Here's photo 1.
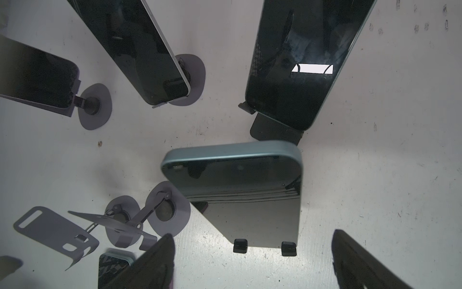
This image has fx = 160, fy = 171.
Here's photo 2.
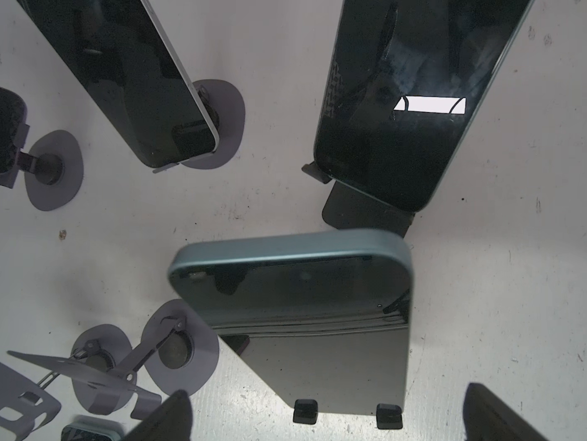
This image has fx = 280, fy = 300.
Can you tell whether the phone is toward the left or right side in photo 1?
Left.
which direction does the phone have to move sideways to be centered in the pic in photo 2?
Right.
